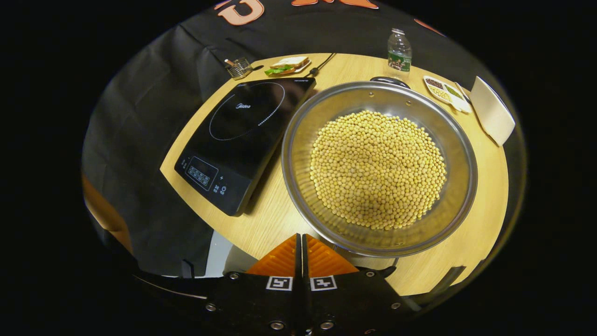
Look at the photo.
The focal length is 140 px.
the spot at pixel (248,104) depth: 21.6 centimeters
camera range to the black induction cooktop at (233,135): 20.1 centimeters
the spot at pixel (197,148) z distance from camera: 21.3 centimeters
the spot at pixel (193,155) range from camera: 21.0 centimeters
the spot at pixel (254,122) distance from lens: 20.0 centimeters
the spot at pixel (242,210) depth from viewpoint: 17.4 centimeters
